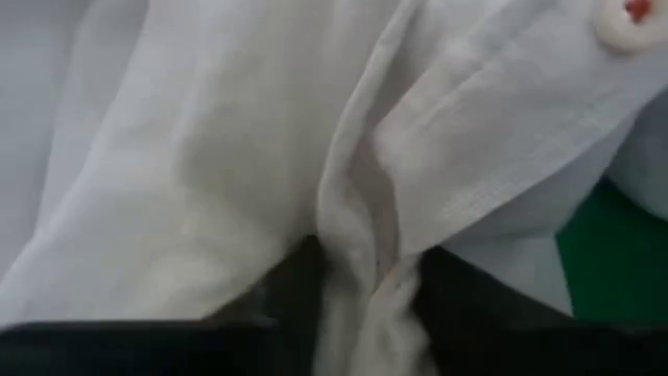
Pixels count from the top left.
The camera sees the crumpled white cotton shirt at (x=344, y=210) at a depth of 0.090m.
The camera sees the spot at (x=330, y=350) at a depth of 0.088m.
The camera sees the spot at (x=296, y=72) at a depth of 0.101m.
